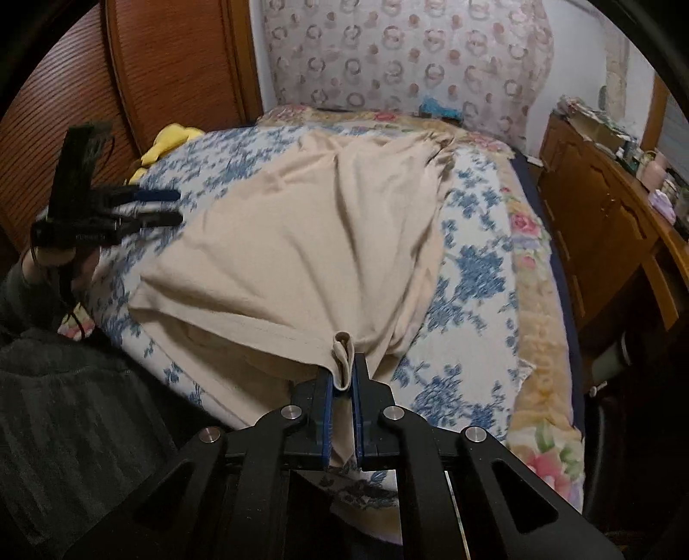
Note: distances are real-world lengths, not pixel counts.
Next, the distance between point (472, 105) and point (283, 70). A rough figure will do.
1.6 metres.
Next, the distance between point (249, 81) and point (330, 116). A rough figure will do.
1.0 metres.
Next, the distance between point (445, 243) and point (309, 179). A rough figure will do.
0.2 metres.
what is distance of point (249, 81) to the camera
A rough figure will do.
1.5 metres.
Is point (330, 116) nearer the camera than point (324, 102) is? Reply YES or NO.
YES.
Who's farther from the camera here, point (445, 243) or point (472, 105)?
Point (472, 105).
Need the closer of point (309, 179) and point (283, 70) to the camera.
Point (309, 179).
